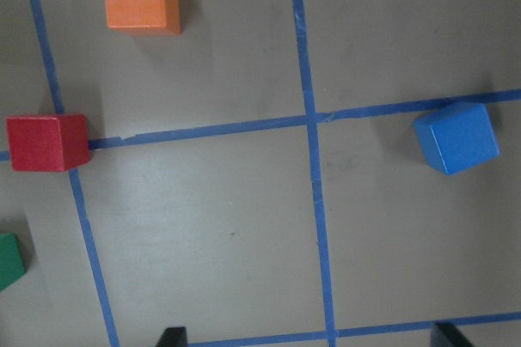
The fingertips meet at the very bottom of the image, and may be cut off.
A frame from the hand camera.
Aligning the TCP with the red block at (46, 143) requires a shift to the left.
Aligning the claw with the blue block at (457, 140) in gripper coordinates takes 14.5 cm right and 7.9 cm up.
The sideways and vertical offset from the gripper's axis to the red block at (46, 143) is 21.7 cm left and 7.7 cm up.
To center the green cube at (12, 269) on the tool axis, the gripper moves 29.1 cm left and 5.4 cm down.
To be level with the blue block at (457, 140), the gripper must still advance 19.7 cm.
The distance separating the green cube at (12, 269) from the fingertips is 39.0 cm.
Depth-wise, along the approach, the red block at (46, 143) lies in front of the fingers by 20.4 cm.
